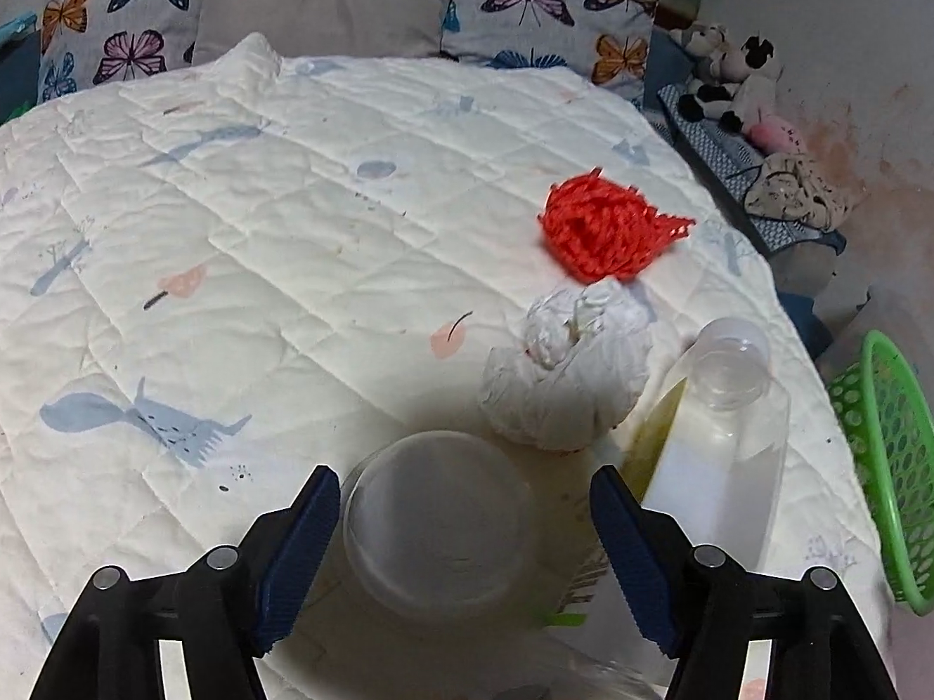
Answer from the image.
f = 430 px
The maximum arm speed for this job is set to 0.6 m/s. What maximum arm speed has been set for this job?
The maximum arm speed is set to 0.6 m/s.
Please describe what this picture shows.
A two-fingered gripper is positioned over a white quilted bed cover on which lie a round white-lidded object, a clear bottle, a crumpled white item and a red mesh bundle, with patterned cushions, stuffed toys and a green basket around the edges.
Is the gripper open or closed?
The gripper is open.
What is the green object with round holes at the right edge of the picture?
It is a green plastic basket.
Planning a pinch grasp on the crumpled white tissue at pixel [568, 368]: how wide is it? [cm] Roughly is fine. Just the number.
6
